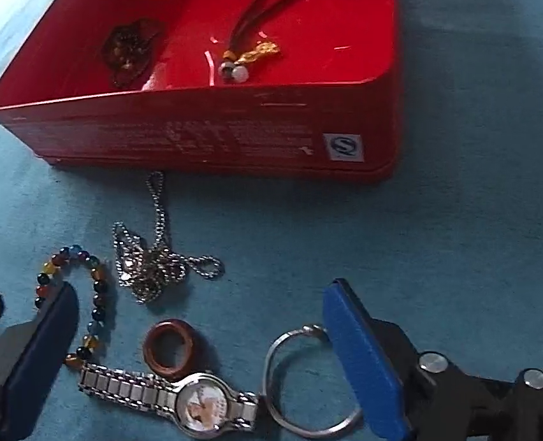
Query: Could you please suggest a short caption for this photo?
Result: Jewellery beside a red box
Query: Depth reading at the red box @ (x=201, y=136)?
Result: 171 millimeters
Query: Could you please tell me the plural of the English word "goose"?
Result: Geese
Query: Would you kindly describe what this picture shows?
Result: A robot gripper is positioned over a blue surface holding a silver chain, a colourful beaded bracelet, a brown ring, a metal watch and a silver bangle, with an open red box containing more jewellery behind them.
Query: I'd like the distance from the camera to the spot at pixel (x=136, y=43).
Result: 269 millimeters
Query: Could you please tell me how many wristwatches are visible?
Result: One
